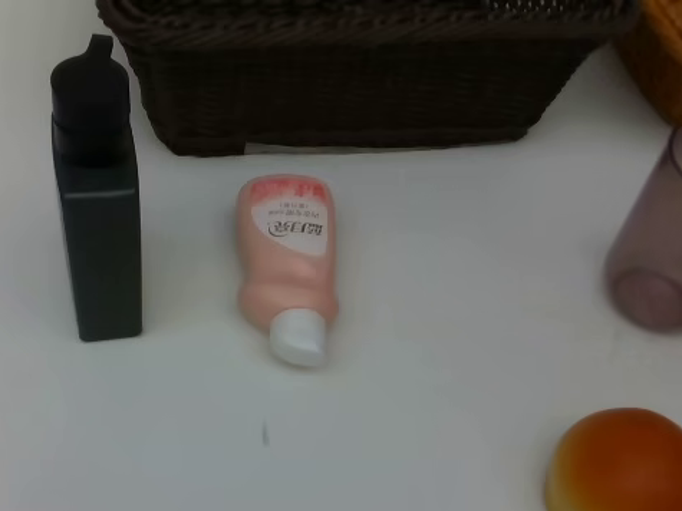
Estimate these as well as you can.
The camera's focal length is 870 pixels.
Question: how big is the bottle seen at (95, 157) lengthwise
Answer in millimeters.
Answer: 141 mm

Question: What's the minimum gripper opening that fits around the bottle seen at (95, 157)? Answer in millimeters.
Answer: 33 mm

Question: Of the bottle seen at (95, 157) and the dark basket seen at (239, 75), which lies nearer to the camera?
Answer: The bottle

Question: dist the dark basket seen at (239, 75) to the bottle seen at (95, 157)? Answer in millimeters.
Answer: 139 mm

